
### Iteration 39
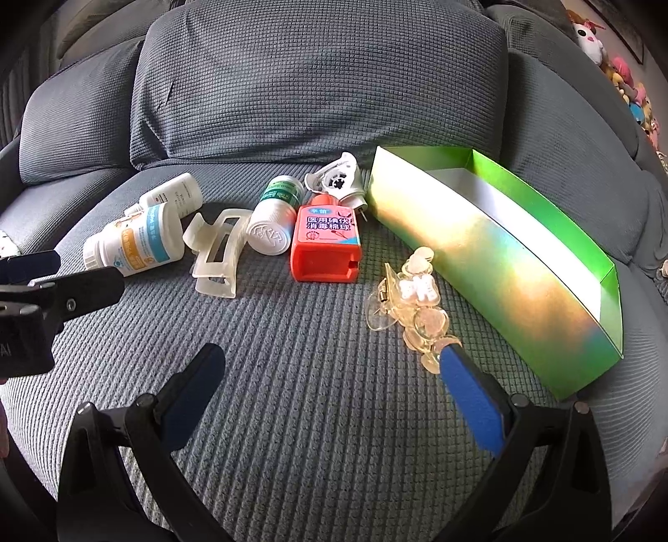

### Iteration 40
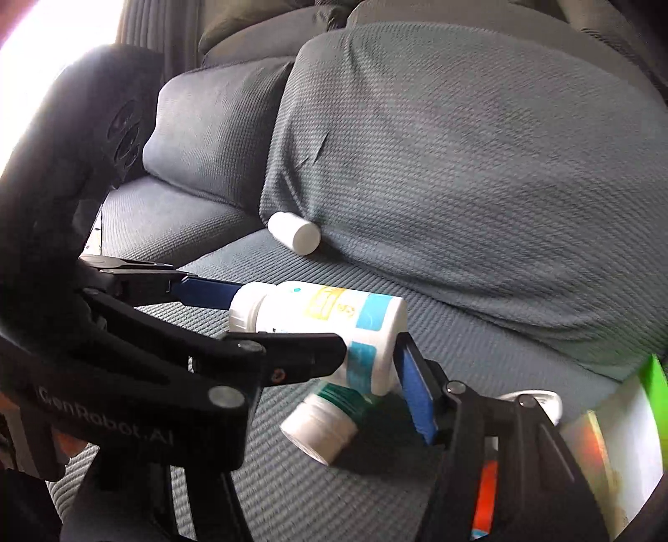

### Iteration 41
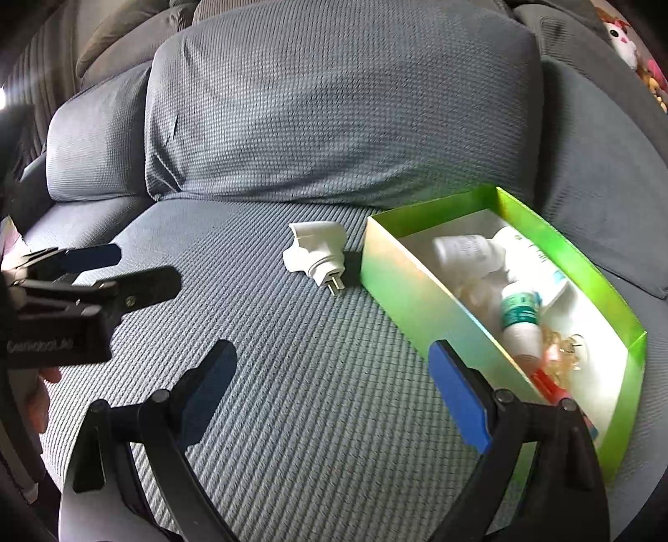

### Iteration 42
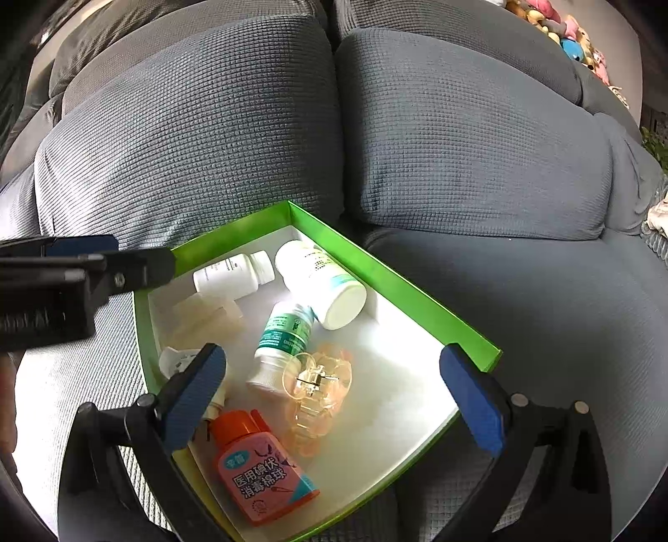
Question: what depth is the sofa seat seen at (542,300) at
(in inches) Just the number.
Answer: 9.6

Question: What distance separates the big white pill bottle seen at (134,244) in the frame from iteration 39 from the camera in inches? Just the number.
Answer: 5.8

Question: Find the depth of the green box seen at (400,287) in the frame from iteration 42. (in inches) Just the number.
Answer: 7.3

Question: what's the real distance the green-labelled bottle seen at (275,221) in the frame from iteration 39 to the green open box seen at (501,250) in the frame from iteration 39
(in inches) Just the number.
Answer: 6.2

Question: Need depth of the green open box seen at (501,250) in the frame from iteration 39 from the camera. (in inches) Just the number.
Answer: 5.6

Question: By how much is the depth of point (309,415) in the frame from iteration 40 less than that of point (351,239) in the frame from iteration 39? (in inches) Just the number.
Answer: 1.3

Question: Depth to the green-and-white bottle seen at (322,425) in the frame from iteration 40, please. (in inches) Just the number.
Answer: 5.1

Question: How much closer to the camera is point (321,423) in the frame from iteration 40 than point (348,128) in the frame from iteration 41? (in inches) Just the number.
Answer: 4.6

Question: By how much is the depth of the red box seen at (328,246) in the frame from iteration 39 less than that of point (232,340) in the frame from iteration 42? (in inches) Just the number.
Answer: 2.0

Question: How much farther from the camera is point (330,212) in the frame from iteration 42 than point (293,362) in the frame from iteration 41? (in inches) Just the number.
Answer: 6.0

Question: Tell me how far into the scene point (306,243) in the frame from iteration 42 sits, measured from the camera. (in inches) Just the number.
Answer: 10.7

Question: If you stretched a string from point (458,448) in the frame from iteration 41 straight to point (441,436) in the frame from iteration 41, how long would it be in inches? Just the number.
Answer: 0.6

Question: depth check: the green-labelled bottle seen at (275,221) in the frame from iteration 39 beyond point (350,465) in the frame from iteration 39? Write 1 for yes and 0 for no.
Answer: 1

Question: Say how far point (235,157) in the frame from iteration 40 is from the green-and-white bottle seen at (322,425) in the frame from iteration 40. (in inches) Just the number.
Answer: 16.4

